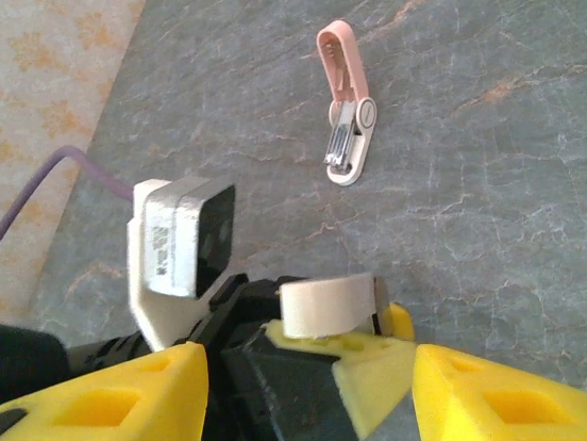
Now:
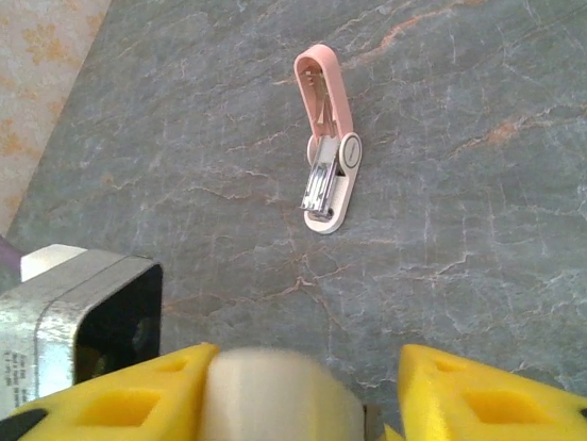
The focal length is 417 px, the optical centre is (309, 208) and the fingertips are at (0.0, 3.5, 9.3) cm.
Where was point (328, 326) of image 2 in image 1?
[347, 261]
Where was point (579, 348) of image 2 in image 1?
[552, 267]
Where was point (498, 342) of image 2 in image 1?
[487, 266]
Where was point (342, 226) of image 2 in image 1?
[360, 178]
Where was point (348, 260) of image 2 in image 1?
[364, 206]
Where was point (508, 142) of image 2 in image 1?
[502, 100]
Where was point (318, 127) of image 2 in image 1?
[338, 93]
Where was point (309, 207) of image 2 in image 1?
[331, 162]
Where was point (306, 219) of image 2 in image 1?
[329, 174]
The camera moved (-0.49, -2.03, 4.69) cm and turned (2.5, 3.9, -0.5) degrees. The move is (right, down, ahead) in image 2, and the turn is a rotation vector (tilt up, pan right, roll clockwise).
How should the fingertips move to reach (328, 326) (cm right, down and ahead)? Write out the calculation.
Same point in image 1: (347, 261)
Lens distortion: small
Corrected for the turn = (347, 261) rotated by (-2.5, -3.9, 0.5) degrees = (318, 280)
Shift in y = 280 - 326 = -46 px
Pixels from centre = 280 - 208 = 72 px
Depth = (focal length * move down - pixels from centre * move ahead) / shift = (417 * (-2.03) - 72 * 4.69) / (-46) = (-846.51 - 337.68) / (-46) = -1184.19 / (-46) = 25.7 cm
Right of the camera = (x - centre x) * depth / focal length = (328 - 309) * 25.7 / 417 = 1.2 cm
Down from the camera = (y - centre y) * depth / focal length = (326 - 208) * 25.7 / 417 = 7.3 cm
From the fingertips = (right, down, depth) - fingertips = (1.2, 7.3, 25.7) - (0.0, 3.5, 9.3) = (1.2, 3.8, 16.4) cm
Between the fingers? no
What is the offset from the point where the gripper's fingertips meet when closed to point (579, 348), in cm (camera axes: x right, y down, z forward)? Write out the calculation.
Same point in image 1: (552, 267)
Lens distortion: small
Corrected for the turn = (552, 267) rotated by (-2.5, -3.9, 0.5) degrees = (516, 285)
Shift in x = 516 - 579 = -63 px
Pixels from centre = 516 - 309 = 207 px
Depth = (focal length * move right - pixels from centre * move ahead) / shift = (417 * (-0.49) - 207 * 4.69) / (-63) = (-204.33 - 970.83) / (-63) = -1175.16 / (-63) = 18.7 cm
Right of the camera ~ 12.2 cm
Down from the camera ~ 6.4 cm
From the fingertips = (right, down, depth) - fingertips = (12.2, 6.4, 18.7) - (0.0, 3.5, 9.3) = (12.2, 2.9, 9.4) cm
Between the fingers? no
